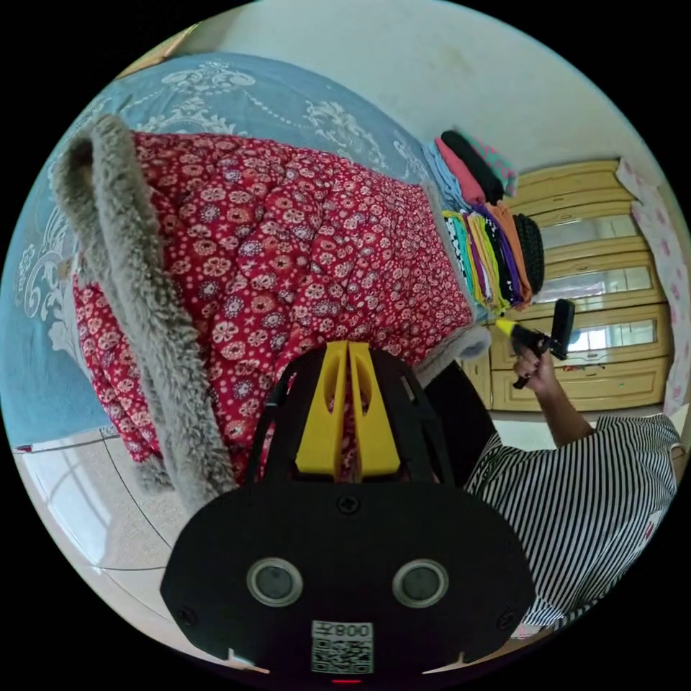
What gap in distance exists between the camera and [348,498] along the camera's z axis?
48 millimetres

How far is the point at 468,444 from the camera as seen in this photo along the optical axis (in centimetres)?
35.7

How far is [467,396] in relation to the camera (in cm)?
43.6

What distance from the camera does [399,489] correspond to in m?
0.049

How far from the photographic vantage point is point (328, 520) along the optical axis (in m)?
0.042

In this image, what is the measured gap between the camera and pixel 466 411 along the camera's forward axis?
0.409 meters

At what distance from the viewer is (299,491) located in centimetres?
4.9

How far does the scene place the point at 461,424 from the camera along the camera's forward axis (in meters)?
0.391

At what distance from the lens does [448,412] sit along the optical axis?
1.345 ft
